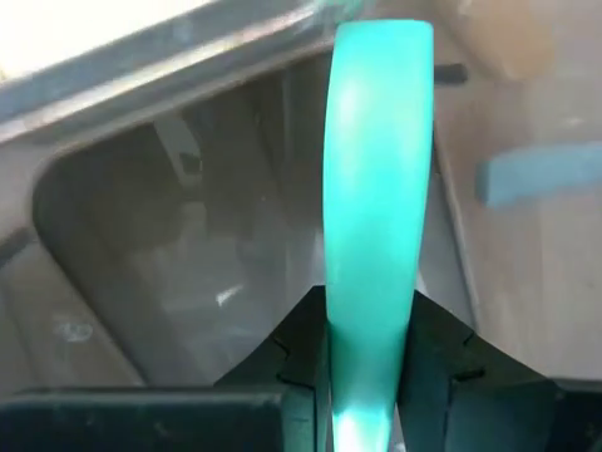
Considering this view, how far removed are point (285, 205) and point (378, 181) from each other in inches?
2.67

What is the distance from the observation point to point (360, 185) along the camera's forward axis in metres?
0.065

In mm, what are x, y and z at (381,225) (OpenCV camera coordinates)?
(13, 0, 67)

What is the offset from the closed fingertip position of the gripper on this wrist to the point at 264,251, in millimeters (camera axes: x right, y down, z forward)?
(-27, -12, 25)

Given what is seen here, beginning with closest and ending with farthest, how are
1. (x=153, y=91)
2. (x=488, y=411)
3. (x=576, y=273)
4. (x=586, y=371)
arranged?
(x=488, y=411) → (x=153, y=91) → (x=576, y=273) → (x=586, y=371)

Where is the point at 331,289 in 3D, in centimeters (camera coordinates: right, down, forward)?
(0.6, 1.2, 7.6)

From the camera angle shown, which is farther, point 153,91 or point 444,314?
point 153,91

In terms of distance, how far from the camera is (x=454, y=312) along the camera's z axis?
0.155 m

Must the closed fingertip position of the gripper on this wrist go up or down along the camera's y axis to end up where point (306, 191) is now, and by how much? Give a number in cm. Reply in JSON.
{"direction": "up", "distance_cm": 3.1}

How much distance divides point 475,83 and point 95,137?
0.113 m

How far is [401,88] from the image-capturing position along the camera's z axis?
61 millimetres

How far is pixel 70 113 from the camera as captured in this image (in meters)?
0.111

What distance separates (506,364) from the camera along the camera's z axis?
0.205ft

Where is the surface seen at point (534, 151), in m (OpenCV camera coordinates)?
(0.079, -0.025, 0.134)

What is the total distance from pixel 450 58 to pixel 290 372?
0.103 meters

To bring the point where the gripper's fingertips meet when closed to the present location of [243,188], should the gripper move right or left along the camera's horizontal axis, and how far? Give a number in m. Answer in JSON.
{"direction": "left", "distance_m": 0.032}

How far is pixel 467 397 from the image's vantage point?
0.053m

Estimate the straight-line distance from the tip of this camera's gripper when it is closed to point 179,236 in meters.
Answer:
0.058

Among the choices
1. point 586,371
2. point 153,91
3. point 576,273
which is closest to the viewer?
point 153,91

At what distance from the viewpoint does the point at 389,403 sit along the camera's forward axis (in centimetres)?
8.3

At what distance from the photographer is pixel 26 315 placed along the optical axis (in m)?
0.131

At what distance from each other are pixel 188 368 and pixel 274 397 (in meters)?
0.124

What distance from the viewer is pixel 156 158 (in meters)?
0.119

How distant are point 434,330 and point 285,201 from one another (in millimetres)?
68

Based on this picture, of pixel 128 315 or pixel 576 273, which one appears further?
pixel 576 273

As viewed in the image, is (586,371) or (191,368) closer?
(191,368)

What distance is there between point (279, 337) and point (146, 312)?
0.260ft
